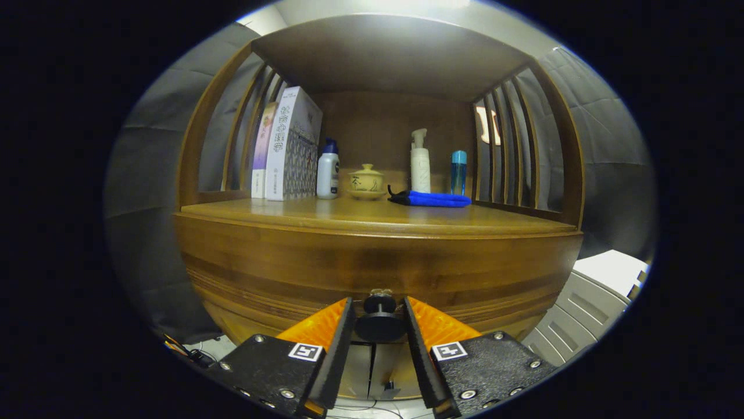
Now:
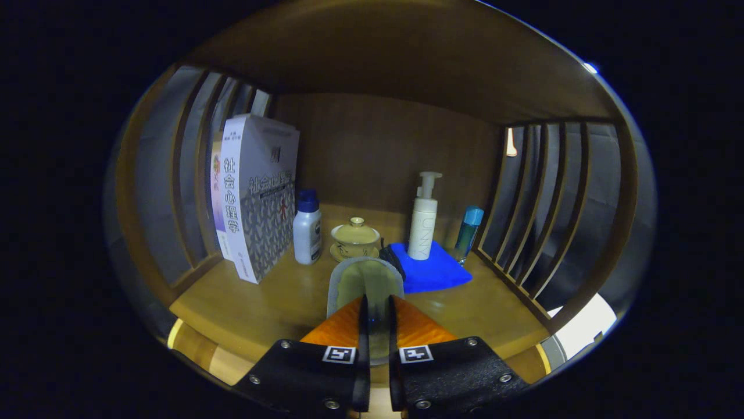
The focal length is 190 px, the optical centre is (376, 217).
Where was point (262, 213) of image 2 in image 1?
[297, 149]
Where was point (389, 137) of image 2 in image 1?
[387, 117]
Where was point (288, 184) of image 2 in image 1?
[314, 144]
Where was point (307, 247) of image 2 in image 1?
[328, 179]
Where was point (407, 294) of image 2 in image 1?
[414, 207]
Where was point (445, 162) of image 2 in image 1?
[431, 132]
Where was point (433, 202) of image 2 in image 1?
[425, 150]
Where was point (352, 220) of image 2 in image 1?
[363, 165]
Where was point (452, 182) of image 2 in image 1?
[439, 144]
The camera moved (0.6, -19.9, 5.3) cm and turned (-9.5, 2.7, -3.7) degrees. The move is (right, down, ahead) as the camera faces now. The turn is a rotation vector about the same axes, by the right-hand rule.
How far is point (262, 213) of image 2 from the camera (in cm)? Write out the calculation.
Match in image 1: (297, 149)
Lens distortion: too large to triangulate
Depth by eye ≈ 22.7 cm
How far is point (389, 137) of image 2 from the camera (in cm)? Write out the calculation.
Match in image 1: (387, 117)
Lens distortion: too large to triangulate
Depth by eye ≈ 34.5 cm
